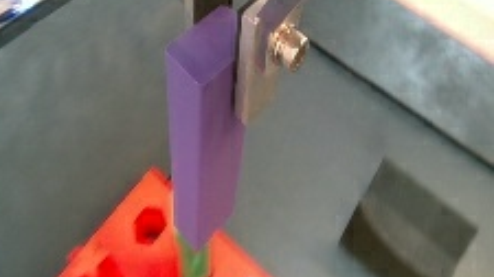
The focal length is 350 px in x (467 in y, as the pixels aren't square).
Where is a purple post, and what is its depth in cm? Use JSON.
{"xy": [205, 135], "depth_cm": 14.5}
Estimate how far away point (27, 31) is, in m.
0.374
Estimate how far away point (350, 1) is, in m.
0.573
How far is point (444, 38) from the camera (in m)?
0.506
